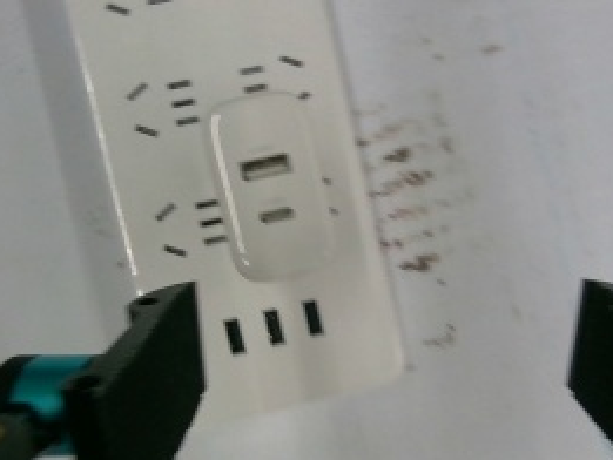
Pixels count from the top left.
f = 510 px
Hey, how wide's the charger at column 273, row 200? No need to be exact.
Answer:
35 mm wide.
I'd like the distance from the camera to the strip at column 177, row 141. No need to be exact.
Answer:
It's roughly 175 mm from the lens.
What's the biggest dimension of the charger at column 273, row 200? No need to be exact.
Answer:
It's 64 mm long.
